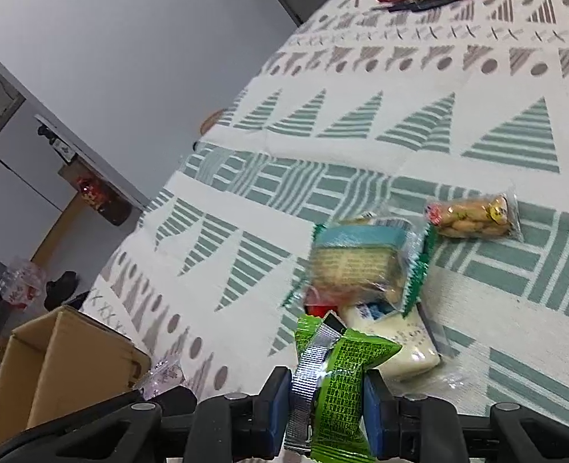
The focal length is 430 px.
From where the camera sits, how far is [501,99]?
27.6 centimetres

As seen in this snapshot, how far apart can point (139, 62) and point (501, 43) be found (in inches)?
50.25

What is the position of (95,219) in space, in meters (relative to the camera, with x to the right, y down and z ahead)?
(-0.991, -0.082, 2.089)

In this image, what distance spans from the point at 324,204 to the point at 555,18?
27.5cm

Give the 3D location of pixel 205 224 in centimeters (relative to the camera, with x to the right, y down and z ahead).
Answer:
(-8.1, -0.7, 43.4)

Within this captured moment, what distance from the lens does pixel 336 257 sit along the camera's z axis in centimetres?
21.9

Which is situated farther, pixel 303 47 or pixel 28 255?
pixel 28 255

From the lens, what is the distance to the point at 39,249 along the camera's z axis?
2.309 m

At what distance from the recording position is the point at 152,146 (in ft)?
4.666

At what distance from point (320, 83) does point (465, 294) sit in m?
0.331

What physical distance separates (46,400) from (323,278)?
22.2cm

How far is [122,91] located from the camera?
1310 millimetres

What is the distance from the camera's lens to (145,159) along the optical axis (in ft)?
4.671

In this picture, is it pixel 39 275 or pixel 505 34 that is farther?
pixel 39 275

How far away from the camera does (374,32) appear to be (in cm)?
46.2

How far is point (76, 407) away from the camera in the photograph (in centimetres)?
27.3

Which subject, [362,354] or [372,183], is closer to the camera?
[362,354]

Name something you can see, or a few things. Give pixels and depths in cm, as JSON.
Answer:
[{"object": "green snack packet", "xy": [341, 384], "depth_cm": 12.2}]
